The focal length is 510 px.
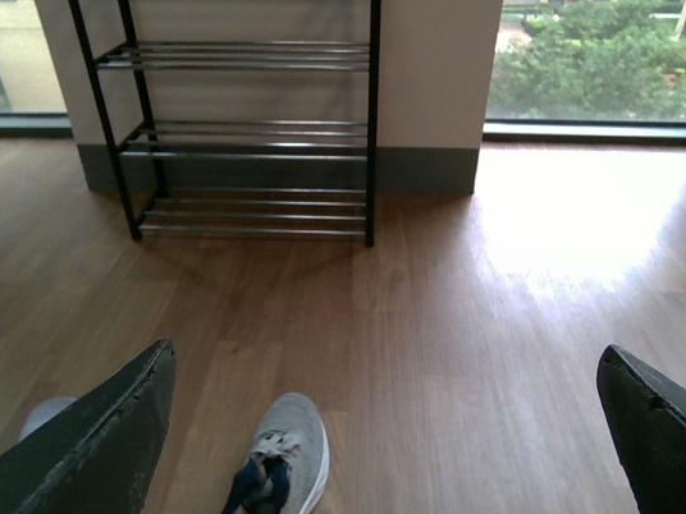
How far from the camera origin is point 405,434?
0.671 meters

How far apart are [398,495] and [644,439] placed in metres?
0.578

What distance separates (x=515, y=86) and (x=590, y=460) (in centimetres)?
115.2

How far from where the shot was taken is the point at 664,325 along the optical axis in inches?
32.91

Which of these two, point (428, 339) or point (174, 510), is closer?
point (174, 510)

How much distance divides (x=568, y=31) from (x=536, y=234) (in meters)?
0.697

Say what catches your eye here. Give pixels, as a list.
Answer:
- wall [435,46]

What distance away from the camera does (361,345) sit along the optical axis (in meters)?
0.798

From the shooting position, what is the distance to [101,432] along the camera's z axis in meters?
0.074

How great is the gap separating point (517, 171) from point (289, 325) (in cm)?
79.5

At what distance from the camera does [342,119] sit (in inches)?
44.42

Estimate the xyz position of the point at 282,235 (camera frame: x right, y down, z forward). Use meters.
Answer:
(-0.127, -0.045, 1.067)

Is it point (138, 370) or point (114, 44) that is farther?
point (114, 44)

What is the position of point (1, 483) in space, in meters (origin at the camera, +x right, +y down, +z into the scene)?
(-0.042, 0.028, 0.063)

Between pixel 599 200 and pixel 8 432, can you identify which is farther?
pixel 599 200

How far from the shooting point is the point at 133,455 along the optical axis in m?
0.083

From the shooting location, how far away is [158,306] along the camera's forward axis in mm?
876

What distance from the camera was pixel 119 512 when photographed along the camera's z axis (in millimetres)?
81
